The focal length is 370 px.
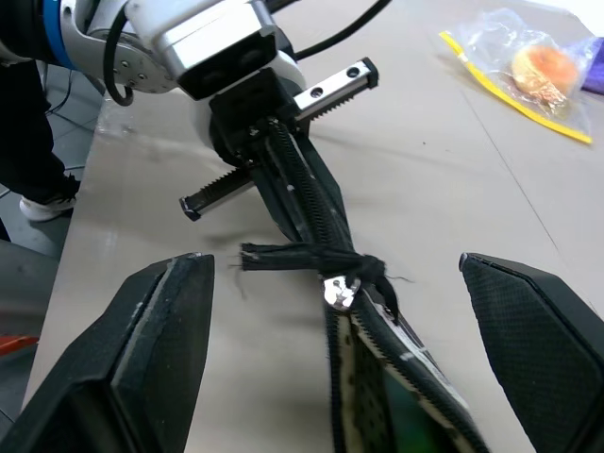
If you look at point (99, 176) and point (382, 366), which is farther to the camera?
point (99, 176)

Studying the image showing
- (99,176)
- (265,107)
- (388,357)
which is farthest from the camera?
(99,176)

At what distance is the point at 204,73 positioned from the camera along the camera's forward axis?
14.3 cm

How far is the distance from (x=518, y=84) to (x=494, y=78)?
30 mm

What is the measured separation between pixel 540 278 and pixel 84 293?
22.8 cm

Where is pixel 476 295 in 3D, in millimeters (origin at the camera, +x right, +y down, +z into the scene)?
(46, 18, 96)

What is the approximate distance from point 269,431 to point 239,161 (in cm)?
13.6

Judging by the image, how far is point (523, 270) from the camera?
79 millimetres

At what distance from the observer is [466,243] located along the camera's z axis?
29.8cm

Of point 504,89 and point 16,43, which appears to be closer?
point 16,43

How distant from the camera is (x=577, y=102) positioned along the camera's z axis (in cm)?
49.2

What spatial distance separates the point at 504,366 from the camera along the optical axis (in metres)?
0.082

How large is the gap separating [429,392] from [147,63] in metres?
0.224

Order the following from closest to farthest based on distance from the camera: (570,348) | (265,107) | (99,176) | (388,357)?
(570,348) < (388,357) < (265,107) < (99,176)

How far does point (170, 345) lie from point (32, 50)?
248mm

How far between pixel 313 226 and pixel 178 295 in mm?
80

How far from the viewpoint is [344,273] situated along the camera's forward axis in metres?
0.122

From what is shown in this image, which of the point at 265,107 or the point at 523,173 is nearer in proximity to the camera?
the point at 265,107

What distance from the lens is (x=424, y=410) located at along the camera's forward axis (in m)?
0.101

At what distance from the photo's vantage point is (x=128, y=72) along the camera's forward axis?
22.7 cm

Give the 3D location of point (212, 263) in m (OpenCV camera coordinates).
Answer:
(-0.023, 0.010, 0.102)

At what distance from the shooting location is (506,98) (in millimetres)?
455

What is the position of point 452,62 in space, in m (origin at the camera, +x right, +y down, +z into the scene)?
(0.204, -0.216, 0.489)
